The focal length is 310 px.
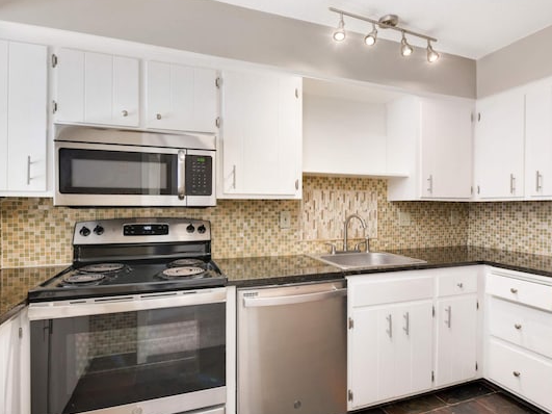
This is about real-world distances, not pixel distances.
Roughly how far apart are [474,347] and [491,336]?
0.44 ft

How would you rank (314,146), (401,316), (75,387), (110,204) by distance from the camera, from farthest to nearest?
1. (314,146)
2. (401,316)
3. (110,204)
4. (75,387)

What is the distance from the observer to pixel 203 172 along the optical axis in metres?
1.75

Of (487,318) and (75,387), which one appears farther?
(487,318)

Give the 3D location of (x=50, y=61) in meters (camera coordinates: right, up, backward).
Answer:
(-1.13, 0.73, -1.57)

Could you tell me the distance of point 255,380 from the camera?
159 centimetres

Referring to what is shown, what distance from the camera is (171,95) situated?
5.72ft

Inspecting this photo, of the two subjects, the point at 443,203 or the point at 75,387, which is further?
the point at 443,203

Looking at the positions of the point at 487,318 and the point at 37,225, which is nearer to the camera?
the point at 37,225

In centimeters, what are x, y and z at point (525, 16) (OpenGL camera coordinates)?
(159, 122, -198)

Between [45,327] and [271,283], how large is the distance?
3.27 ft

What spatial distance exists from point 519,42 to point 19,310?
337 cm

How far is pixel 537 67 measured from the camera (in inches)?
84.0

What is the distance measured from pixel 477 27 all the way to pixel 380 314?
2019mm

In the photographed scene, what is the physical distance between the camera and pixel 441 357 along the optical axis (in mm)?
2022

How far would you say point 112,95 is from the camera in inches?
64.8

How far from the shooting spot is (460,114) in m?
2.47

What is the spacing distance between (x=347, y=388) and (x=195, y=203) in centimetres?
138

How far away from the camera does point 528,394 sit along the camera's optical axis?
1.87m

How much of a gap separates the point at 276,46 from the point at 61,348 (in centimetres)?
195

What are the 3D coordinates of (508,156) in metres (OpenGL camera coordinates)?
(1.72, 0.37, -2.28)

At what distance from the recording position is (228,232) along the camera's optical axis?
6.96 feet

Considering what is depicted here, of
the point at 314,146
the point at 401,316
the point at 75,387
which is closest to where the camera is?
the point at 75,387
